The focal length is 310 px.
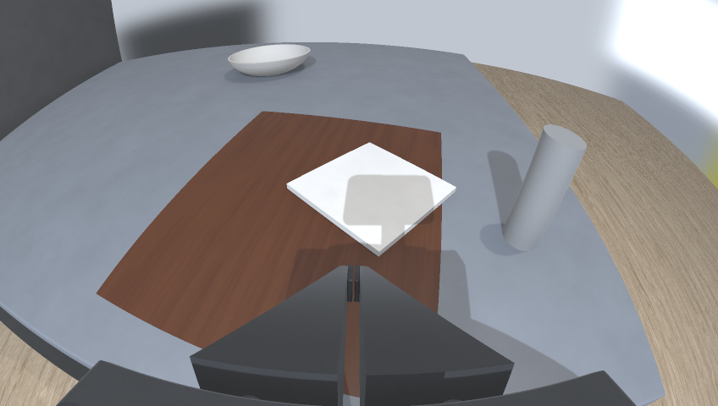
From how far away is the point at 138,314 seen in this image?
15.4 cm

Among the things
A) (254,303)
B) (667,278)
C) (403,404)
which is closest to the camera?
(403,404)

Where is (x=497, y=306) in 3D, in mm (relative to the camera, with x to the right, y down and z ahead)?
(87, 65, 174)

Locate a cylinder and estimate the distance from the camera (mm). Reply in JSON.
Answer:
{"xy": [544, 186], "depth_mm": 175}

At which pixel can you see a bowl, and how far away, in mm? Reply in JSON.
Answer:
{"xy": [269, 56], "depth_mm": 555}

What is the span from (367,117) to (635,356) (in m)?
0.362

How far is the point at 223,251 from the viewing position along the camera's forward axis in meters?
0.200

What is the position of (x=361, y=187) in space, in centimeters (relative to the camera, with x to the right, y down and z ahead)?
(0.2, -1.3, 25.2)

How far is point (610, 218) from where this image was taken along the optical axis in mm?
1541

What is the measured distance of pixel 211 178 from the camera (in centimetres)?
26.3

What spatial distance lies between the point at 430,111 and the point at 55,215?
0.468 meters

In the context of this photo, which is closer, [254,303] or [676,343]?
[254,303]

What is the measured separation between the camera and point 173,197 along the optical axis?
0.792 ft

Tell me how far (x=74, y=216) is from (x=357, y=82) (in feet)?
1.410

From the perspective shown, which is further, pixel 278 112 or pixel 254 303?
pixel 278 112

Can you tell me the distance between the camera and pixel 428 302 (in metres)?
0.177

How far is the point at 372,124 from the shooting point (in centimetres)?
35.3

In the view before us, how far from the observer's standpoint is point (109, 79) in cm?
59.5

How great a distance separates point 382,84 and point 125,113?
428mm

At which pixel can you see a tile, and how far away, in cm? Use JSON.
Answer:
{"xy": [372, 194], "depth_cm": 24.5}
